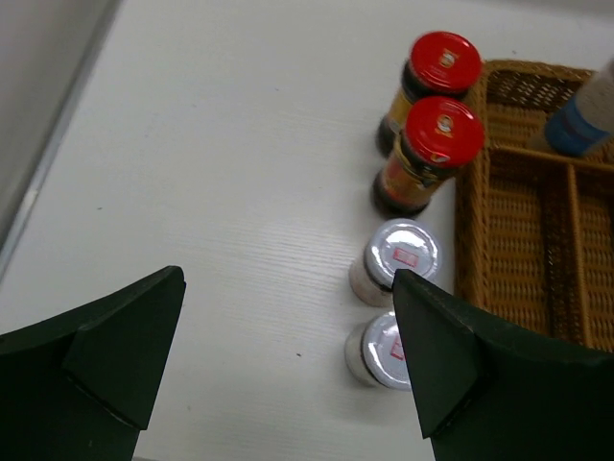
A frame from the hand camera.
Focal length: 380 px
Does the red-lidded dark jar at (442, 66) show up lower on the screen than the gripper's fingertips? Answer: no
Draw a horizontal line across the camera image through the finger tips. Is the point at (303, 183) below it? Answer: no
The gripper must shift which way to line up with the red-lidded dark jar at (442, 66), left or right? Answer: right
